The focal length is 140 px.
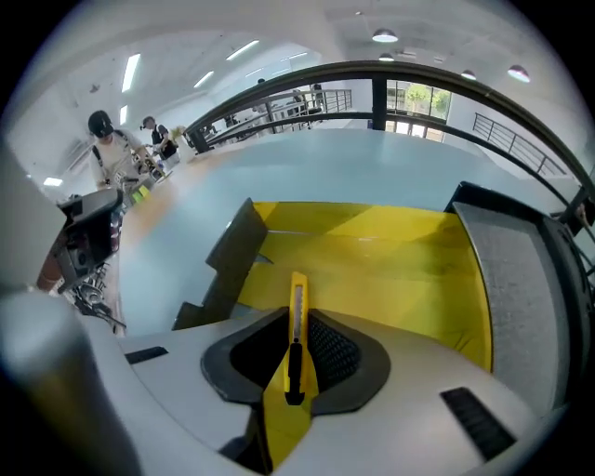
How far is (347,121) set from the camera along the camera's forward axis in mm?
3881

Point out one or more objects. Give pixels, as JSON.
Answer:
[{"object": "grey-lined lid", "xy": [515, 270]}, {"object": "yellow utility knife", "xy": [297, 307]}]

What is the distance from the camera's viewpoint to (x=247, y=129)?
0.863 metres

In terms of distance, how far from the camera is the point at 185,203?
32.2 cm

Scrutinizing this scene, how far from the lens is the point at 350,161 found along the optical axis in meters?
0.259

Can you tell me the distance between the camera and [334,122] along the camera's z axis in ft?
11.168

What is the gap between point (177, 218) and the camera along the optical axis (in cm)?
28.2

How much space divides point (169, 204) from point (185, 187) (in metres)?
0.090

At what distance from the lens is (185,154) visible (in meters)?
0.818

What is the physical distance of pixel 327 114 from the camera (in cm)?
59.9

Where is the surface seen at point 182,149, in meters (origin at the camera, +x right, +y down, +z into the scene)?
(-0.886, -0.698, 0.778)

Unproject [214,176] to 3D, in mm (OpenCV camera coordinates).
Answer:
(-272, -207, 389)

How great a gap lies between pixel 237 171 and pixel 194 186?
0.581ft
